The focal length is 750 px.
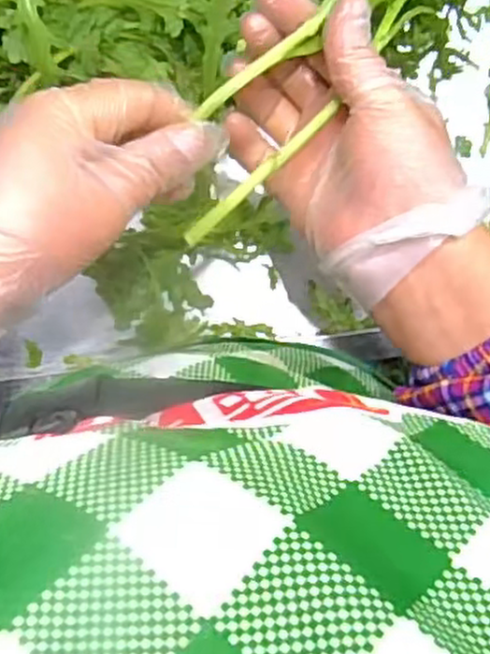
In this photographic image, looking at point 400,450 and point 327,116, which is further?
point 327,116

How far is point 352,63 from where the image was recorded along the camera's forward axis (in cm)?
30.0

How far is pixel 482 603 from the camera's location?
0.176 metres

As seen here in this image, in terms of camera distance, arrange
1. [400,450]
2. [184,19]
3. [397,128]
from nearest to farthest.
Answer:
[400,450] → [397,128] → [184,19]

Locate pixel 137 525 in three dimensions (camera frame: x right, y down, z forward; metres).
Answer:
(-0.025, 0.046, 0.179)

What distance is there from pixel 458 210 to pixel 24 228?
167mm

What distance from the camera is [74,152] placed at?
27.8 centimetres

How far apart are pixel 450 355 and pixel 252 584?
16.8 cm

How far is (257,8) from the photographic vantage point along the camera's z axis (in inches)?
12.17

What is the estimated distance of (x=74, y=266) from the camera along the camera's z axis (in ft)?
0.926

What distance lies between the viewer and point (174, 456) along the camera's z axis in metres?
0.198

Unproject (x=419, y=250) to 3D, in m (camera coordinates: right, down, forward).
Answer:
(0.069, -0.030, 0.292)

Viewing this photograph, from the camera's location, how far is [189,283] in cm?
45.6

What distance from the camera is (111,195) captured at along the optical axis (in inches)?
11.23

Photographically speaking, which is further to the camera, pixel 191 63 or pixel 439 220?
pixel 191 63

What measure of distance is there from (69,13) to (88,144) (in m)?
0.143

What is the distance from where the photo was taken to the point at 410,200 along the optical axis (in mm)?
292

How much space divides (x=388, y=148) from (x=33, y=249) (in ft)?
0.471

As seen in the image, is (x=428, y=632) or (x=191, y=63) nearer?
(x=428, y=632)

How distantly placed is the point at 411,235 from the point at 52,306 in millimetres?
342

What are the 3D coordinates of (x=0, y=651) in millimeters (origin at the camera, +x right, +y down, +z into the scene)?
(-49, 65, 155)

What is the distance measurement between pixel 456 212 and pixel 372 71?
6.7cm

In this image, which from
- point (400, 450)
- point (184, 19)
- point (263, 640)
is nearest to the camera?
point (263, 640)
